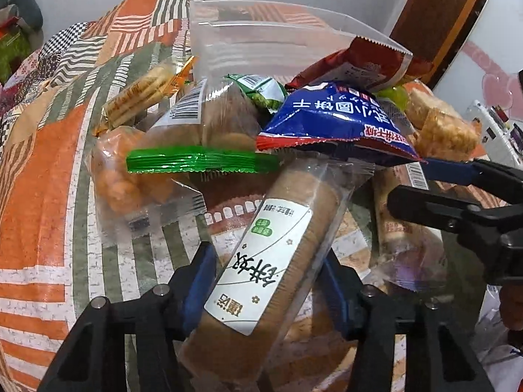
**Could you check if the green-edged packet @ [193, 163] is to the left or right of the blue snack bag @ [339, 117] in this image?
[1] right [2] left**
[2] left

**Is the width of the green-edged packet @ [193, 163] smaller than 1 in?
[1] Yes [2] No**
[1] Yes

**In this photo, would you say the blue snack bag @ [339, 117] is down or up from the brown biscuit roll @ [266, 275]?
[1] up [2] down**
[1] up

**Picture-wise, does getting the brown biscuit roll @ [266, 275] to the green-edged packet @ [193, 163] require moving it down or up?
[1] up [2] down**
[1] up

